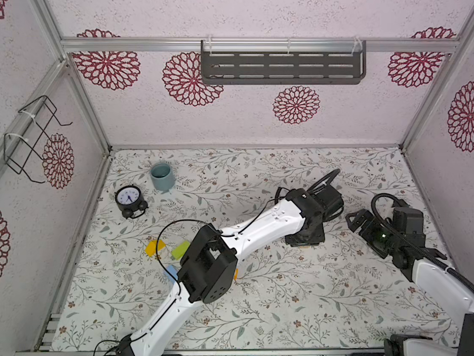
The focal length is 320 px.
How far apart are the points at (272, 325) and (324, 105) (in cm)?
75.9
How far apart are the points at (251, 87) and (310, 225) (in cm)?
60.5
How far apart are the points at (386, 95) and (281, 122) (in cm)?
37.9
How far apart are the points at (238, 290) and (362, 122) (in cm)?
77.4
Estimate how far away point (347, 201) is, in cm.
108.3
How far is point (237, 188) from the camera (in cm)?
111.6
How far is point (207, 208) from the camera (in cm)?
106.0
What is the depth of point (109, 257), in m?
0.95
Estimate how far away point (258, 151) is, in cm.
123.4
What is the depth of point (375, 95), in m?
1.12
